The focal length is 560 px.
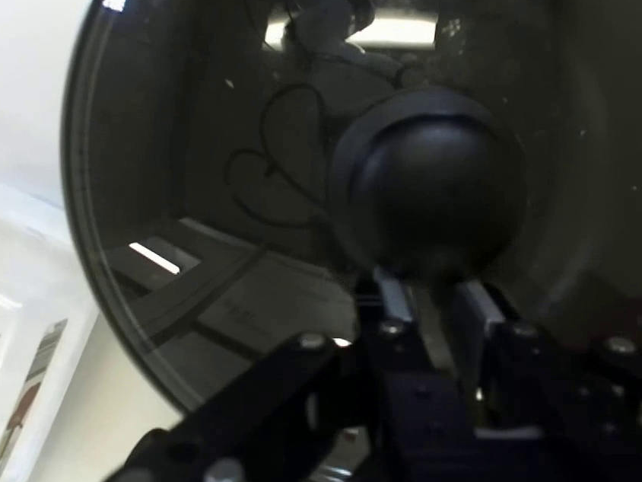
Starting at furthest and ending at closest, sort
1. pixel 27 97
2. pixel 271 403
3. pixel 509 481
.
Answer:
pixel 27 97, pixel 271 403, pixel 509 481

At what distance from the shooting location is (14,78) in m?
0.311

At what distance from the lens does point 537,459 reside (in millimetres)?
92

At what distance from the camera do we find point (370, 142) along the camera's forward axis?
15.0 cm

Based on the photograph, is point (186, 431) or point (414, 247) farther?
point (414, 247)

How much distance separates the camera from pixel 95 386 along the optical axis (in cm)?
34.1

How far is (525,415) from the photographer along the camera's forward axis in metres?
0.103

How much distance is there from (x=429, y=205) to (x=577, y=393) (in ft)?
0.211

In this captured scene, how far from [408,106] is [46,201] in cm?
25.2

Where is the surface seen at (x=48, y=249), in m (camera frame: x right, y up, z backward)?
(-0.154, -0.005, -0.314)

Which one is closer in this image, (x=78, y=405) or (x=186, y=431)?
(x=186, y=431)

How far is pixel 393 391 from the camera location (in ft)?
0.324

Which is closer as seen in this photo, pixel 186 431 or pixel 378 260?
pixel 186 431

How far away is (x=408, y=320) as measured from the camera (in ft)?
0.436

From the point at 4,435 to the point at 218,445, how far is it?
0.785 ft

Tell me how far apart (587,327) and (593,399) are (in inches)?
5.29

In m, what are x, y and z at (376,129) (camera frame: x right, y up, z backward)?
(0.015, 0.030, -0.150)

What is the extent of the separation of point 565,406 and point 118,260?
180 mm

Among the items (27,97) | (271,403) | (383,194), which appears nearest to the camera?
(271,403)

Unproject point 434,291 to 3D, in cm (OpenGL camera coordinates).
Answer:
(3.1, -1.4, -15.3)

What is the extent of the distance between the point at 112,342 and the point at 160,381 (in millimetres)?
125

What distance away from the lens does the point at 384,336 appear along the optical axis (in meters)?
0.124

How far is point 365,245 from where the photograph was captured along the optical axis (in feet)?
0.506
